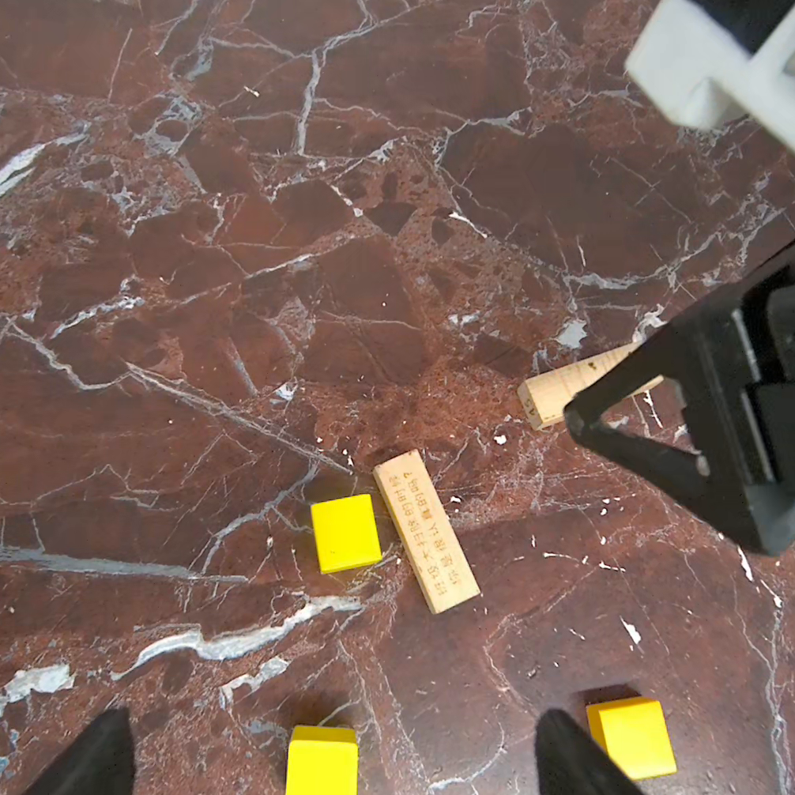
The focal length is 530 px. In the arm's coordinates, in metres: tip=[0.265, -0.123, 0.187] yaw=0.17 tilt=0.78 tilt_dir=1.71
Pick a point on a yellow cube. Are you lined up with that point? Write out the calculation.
Yellow cube: at (325, 750)
Where the gripper would land if lowered vertically: (324, 671)
Gap right in the image ≈ 0.000 m
Gap up in the image ≈ -0.028 m
Image right, in the arm's axes = (cos(yaw), sin(yaw)) = (cos(0.17), sin(0.17)) = (0.986, 0.169)
Image up, in the arm's axes = (-sin(yaw), cos(yaw)) = (-0.169, 0.986)
Move = gap right × image right + gap up × image up = 0.000 × (0.986, 0.169) + (-0.028) × (-0.169, 0.986) = (0.005, -0.028) m
Goal = tip + move = (0.265, -0.123) + (0.005, -0.028) = (0.270, -0.151) m
Length of the move = √(0.005² + (-0.028)²) = 0.028 m
Lined up (within 0.02 m)? 0.028 ≥ 0.02, so no
